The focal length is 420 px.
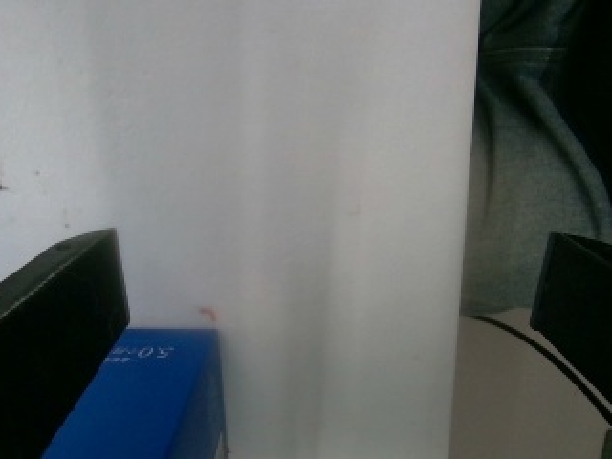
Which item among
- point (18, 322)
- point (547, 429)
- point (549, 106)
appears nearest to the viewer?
point (18, 322)

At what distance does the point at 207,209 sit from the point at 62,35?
11.4 centimetres

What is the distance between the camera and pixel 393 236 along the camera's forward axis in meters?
0.232

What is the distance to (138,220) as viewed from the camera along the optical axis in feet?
0.744

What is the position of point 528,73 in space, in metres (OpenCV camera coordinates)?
(0.167, -0.117, 0.318)

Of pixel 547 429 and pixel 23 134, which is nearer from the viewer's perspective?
pixel 23 134

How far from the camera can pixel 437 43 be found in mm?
209

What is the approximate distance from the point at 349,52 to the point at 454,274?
0.133m

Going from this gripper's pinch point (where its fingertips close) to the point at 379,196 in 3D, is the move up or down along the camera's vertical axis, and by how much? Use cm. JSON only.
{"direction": "up", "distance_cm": 2.6}

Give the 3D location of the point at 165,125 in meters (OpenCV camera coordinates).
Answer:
(-0.074, -0.055, 0.215)

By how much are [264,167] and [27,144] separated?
0.129m

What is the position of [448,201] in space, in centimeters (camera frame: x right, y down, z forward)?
(7.7, -1.5, 22.9)

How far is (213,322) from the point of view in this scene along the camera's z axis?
0.794ft

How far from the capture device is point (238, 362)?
24.8cm

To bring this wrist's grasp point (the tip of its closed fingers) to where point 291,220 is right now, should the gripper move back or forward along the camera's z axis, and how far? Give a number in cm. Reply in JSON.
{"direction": "forward", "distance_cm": 11.5}

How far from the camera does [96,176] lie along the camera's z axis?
0.724 ft

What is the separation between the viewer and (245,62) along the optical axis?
8.23 inches

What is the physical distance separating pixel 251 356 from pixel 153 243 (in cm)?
8.8

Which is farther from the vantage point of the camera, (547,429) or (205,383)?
(547,429)

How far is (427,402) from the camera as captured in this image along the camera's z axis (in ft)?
0.845

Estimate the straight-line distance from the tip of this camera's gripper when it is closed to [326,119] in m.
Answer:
0.122

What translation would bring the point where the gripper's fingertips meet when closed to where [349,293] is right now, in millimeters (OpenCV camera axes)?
(20, 29, 126)

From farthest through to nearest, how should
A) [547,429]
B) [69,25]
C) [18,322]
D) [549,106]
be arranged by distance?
[547,429] > [549,106] > [69,25] > [18,322]

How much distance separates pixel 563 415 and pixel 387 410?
948mm

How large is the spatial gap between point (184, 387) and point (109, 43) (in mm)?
174

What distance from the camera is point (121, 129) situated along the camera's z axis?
0.706 feet

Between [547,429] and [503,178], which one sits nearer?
[503,178]
